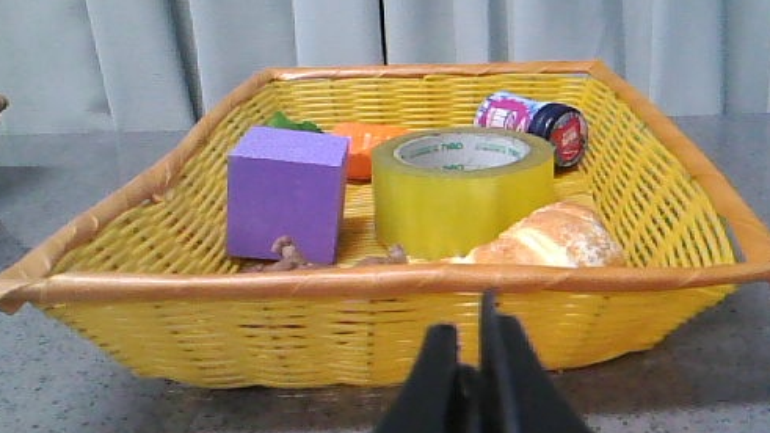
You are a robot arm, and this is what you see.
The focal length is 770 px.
**Question:** is the yellow basket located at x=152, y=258 more right than the gripper fingers
**Answer:** no

**Question:** How far is the fingertip position from the tape?
**Answer:** approximately 29.6 cm

**Question:** Along the direction of approach, how far does the yellow basket lie ahead of the tips?
**Answer:** approximately 23.2 cm

